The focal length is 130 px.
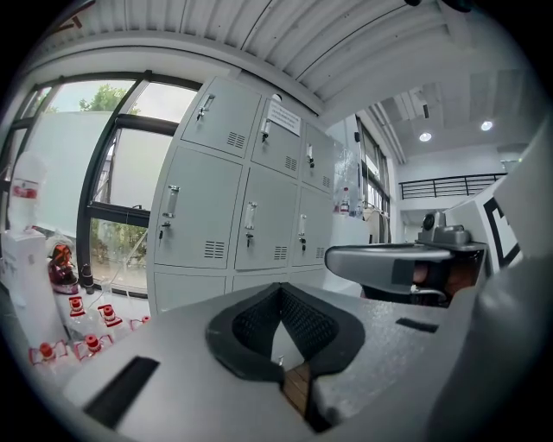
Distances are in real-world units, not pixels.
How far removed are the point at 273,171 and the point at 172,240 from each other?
0.495 meters

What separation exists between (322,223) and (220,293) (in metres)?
0.646

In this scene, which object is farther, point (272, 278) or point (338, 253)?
point (272, 278)

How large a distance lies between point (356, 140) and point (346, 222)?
223.2 cm

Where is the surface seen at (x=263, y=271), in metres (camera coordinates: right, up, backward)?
(-0.063, -0.227, -0.552)

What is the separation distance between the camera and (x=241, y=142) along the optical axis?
49.8cm

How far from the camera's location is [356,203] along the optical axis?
1.035 meters

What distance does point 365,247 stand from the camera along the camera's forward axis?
0.096 metres

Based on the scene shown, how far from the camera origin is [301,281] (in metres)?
0.672

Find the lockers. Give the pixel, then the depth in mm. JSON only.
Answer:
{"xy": [251, 216], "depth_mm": 525}

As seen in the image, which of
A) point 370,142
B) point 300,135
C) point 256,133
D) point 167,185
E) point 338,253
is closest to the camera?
point 338,253

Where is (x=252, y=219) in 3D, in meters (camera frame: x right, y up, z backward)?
(-0.101, 0.002, -0.527)

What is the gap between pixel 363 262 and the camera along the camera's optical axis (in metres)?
0.088

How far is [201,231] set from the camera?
1.393 ft

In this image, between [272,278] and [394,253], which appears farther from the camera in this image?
[272,278]

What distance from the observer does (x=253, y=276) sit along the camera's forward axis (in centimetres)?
52.7

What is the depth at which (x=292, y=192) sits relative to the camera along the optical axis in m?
0.639

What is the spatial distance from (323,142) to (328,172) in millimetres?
221
